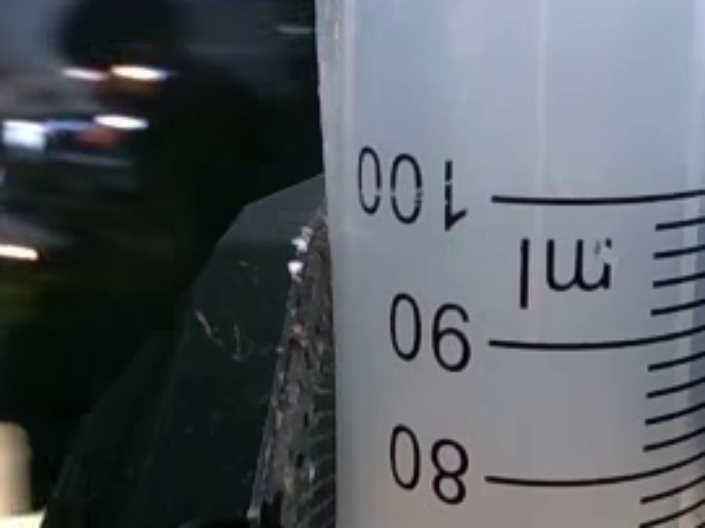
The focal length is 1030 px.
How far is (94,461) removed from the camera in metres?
0.067

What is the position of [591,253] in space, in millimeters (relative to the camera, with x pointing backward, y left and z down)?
(-71, -17, -1)

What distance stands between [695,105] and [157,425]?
0.042 metres

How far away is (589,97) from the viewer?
0.068 metres

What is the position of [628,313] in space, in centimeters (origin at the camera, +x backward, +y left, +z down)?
(-7.2, -2.0, 0.3)

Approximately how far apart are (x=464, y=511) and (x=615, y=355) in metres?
0.017

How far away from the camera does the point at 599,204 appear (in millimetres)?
70

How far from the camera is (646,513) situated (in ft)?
0.257

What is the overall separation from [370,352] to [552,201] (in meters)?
0.019

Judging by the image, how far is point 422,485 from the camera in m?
0.080

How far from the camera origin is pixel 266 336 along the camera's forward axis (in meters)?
0.072

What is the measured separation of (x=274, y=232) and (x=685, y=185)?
0.032 metres

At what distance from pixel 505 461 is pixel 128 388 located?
0.090ft

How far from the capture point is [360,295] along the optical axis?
0.080 metres

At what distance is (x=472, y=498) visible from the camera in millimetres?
78

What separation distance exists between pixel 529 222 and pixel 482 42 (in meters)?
0.013

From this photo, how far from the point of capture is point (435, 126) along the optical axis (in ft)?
0.235

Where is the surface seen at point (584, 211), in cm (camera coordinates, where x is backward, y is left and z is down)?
(-7.0, -1.6, -0.4)
